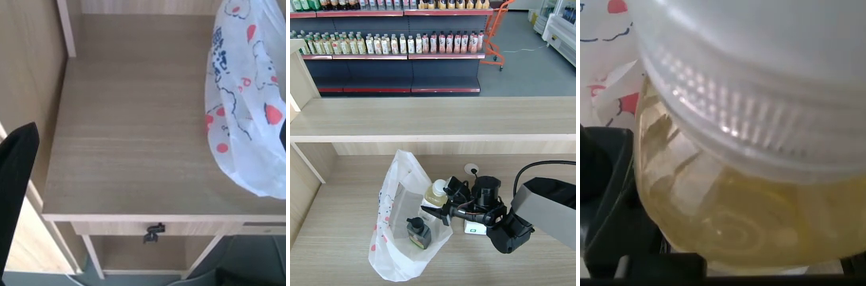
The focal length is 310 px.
depth from camera for pixel [274, 5]
Give it in cm.
~57.2 centimetres.

depth from camera for the white translucent plastic shopping bag located at [242, 110]
Give it in cm.
~47.8 centimetres.

depth from camera for pixel [280, 164]
Give it in cm.
~44.7 centimetres.

depth from camera for pixel [255, 61]
Give it in cm.
~45.2 centimetres.

depth from camera for pixel [153, 247]
Give it in cm.
~103.6 centimetres.

depth from camera for pixel [241, 233]
Give it in cm.
~60.5 centimetres.

